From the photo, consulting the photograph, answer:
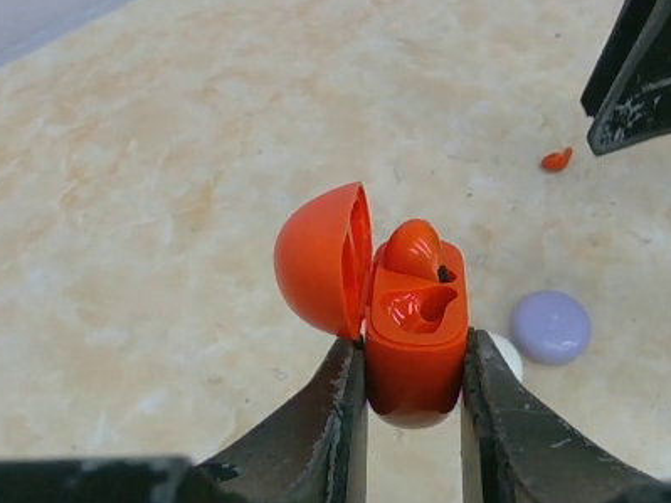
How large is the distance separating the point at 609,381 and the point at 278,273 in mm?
323

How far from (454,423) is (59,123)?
392mm

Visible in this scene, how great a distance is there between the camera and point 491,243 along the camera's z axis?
0.459 m

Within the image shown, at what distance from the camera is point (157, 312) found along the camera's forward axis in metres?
0.435

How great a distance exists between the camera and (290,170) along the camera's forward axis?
0.510 m

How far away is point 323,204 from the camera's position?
0.449 ft

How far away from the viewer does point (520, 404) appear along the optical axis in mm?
98

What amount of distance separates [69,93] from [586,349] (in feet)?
1.503

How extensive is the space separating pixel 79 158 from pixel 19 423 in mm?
215

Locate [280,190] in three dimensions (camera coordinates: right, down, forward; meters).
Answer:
(-0.040, -0.045, 0.497)

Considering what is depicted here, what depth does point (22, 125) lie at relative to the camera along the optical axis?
1.809 feet

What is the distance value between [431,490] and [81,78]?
45.1 cm

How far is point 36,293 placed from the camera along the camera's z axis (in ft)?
1.468

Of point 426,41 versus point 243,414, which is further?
point 426,41

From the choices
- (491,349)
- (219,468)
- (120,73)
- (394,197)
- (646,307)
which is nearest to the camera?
(219,468)

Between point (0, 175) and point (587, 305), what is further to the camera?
point (0, 175)

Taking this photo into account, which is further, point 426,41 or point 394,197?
point 426,41

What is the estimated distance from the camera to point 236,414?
38.7 centimetres

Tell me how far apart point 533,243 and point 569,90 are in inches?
7.26

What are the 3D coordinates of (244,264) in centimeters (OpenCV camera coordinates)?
(-6.0, 0.9, 45.6)

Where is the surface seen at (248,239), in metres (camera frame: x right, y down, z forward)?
(-0.059, -0.008, 0.469)

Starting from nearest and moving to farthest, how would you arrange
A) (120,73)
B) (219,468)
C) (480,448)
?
(219,468) → (480,448) → (120,73)

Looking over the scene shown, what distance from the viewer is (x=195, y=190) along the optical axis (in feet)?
1.640
